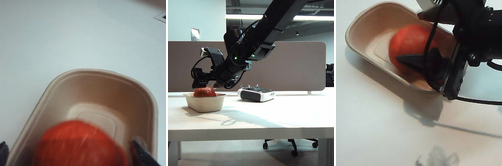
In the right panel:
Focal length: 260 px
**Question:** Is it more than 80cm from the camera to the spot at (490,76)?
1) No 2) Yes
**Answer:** 1

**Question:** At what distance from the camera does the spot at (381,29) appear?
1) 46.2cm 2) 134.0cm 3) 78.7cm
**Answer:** 1

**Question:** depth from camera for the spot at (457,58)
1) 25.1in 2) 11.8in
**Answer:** 2

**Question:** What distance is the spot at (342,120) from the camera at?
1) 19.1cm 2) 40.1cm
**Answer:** 2

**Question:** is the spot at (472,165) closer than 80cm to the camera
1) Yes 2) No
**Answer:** 1

